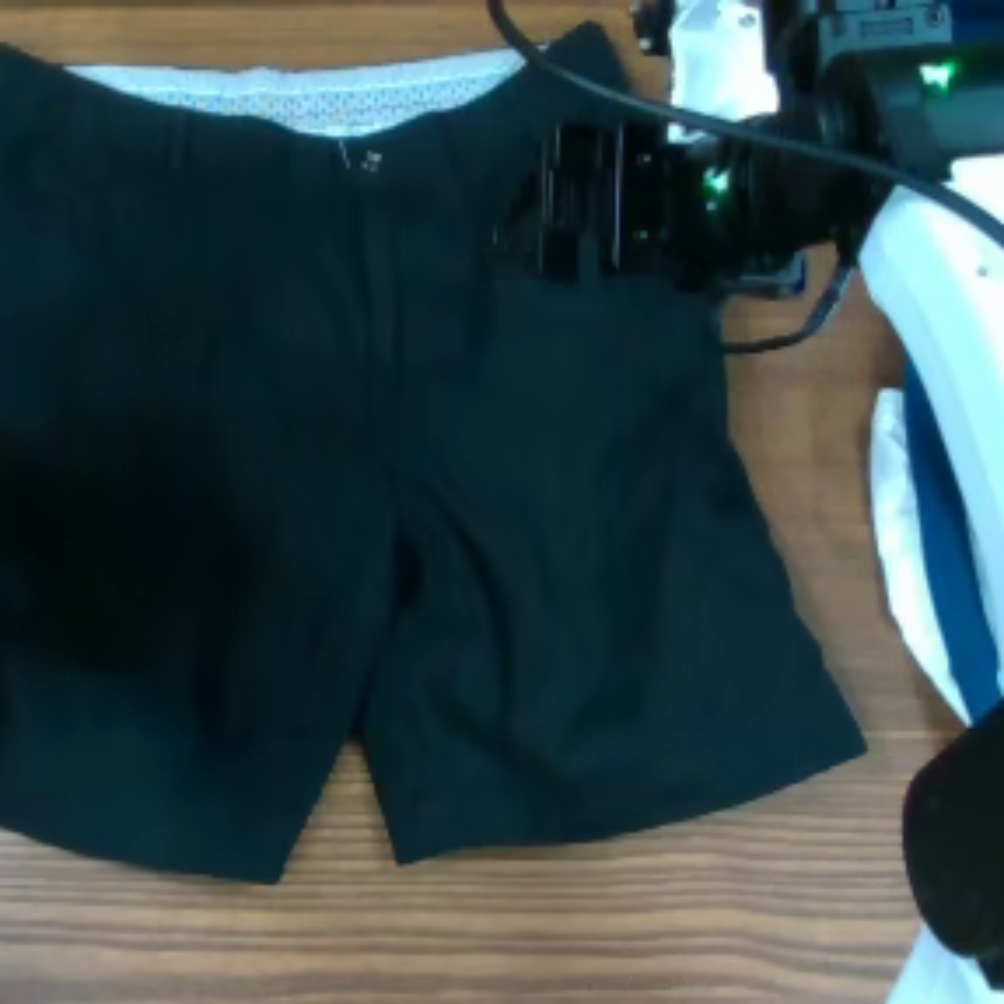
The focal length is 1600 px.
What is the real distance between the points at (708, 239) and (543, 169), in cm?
8.0
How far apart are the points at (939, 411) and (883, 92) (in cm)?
10.8
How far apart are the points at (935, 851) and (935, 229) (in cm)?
20.2
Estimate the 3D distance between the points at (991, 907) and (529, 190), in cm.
39.5
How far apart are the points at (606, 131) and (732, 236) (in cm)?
7.8
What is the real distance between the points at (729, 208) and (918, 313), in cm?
14.7
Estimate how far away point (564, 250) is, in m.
0.71
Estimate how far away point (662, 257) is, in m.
0.70
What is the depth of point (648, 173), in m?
0.69
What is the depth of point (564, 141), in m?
0.70
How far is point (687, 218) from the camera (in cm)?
68.5
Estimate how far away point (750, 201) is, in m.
0.66
